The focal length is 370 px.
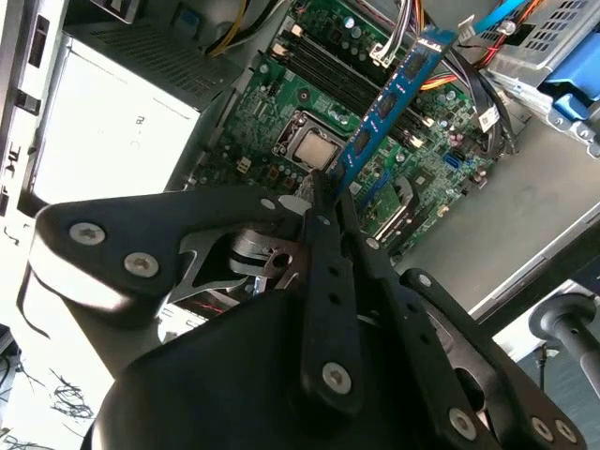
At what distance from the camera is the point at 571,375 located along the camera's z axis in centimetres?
197.2

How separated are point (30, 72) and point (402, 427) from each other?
0.24 meters

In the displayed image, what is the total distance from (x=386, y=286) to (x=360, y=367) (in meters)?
0.04

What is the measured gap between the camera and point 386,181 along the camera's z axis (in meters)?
0.37

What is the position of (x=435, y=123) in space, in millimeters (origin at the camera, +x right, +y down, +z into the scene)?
(129, -93, 349)

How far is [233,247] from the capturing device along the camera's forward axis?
11.1cm

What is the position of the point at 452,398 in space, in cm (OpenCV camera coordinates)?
(3.1, 3.5, 7.3)

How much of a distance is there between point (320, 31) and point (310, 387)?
1.030 feet

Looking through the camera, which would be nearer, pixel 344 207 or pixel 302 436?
pixel 302 436

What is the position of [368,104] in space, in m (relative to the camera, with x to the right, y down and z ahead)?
(0.064, -0.108, 0.340)

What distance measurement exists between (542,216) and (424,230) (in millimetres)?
133

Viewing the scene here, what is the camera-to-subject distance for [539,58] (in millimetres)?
221

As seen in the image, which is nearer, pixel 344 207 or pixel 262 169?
pixel 344 207

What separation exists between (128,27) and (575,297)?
56.1 cm

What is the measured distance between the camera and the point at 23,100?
20.7 centimetres

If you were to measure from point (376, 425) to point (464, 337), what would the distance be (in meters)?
0.05

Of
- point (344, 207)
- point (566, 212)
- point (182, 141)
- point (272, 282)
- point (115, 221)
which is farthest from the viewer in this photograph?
point (566, 212)

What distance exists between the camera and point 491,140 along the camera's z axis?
0.30m

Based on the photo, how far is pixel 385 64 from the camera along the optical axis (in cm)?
30.6

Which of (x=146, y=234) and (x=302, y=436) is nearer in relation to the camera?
(x=302, y=436)

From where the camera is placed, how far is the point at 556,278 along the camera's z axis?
249 millimetres

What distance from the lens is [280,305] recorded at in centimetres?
8.7

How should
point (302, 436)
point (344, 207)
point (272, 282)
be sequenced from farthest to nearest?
point (344, 207), point (272, 282), point (302, 436)
